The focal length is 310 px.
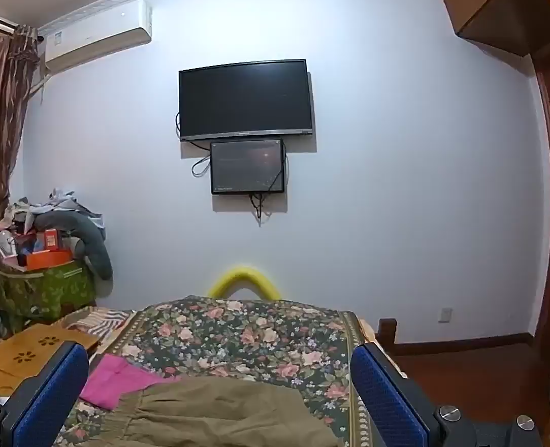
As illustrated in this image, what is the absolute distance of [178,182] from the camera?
1739 millimetres

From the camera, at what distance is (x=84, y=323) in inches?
40.35

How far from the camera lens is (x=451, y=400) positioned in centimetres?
124.4

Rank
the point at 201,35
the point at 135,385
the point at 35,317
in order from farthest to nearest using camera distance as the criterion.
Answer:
the point at 201,35
the point at 35,317
the point at 135,385

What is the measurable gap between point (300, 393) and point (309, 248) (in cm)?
114.7

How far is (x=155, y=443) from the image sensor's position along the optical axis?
35.8 cm

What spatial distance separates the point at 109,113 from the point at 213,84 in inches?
28.15

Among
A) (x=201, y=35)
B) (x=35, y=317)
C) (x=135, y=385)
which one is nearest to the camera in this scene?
(x=135, y=385)

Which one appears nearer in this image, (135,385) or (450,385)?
(135,385)

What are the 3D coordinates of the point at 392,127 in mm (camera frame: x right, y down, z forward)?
(678, -547, 1643)

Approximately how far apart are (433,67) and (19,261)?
8.973ft

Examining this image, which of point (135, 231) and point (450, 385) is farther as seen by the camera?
point (135, 231)

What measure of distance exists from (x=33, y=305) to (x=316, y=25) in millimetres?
2350

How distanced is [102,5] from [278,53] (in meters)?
1.36

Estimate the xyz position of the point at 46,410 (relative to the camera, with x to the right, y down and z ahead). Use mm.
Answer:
(-69, 58, 65)

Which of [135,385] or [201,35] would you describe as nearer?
[135,385]

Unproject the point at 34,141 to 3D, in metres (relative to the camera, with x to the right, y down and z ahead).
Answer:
(-1.737, -0.682, 1.776)

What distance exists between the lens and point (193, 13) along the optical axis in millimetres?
1646

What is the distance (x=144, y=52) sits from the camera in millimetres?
1686

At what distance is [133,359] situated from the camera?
2.386ft

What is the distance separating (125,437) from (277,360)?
1.492ft

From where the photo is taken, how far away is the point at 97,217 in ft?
5.70

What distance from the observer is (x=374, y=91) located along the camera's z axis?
64.26 inches
